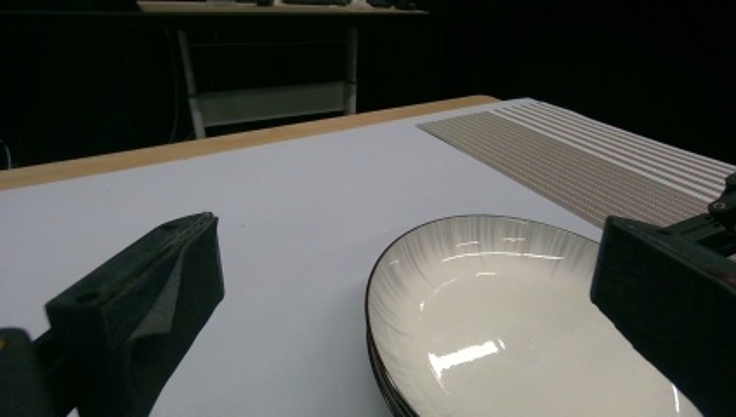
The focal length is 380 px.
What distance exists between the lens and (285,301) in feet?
0.827

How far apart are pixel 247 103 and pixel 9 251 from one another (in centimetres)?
152.8

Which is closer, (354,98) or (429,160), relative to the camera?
(429,160)

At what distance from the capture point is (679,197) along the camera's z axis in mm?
400

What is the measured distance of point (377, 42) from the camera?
1877 millimetres

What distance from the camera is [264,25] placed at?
3.735ft

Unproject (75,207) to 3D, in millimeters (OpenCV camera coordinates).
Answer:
(-260, -1, 331)

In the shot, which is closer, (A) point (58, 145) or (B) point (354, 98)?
(A) point (58, 145)

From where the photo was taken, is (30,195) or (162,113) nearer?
(30,195)

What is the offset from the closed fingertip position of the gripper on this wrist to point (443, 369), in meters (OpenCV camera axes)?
(0.032, 0.081, 0.095)

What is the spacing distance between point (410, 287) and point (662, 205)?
316mm

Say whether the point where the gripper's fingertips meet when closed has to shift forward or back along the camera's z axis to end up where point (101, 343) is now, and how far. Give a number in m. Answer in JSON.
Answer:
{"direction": "back", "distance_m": 0.059}

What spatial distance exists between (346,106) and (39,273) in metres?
1.754

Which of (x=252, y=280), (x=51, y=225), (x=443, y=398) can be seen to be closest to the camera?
(x=443, y=398)

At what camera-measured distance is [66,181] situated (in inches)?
14.47

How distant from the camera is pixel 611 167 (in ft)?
1.490

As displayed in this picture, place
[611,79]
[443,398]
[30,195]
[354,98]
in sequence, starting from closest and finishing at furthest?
1. [443,398]
2. [30,195]
3. [611,79]
4. [354,98]

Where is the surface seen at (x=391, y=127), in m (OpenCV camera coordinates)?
(0.033, -0.115, 0.532)

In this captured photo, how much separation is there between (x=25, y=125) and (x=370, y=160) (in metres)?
1.612

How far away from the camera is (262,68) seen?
5.496 feet

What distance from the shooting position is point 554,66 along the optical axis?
1070 mm

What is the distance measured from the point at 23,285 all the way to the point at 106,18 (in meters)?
1.002

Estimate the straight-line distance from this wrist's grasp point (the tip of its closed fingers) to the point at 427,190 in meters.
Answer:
0.282

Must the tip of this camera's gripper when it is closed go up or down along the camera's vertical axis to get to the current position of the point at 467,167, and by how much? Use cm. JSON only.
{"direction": "up", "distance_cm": 5.5}

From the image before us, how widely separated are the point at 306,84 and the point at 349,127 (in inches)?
53.89

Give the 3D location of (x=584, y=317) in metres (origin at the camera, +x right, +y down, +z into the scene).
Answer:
(0.140, 0.070, 0.243)

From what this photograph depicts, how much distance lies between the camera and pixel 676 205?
385 millimetres
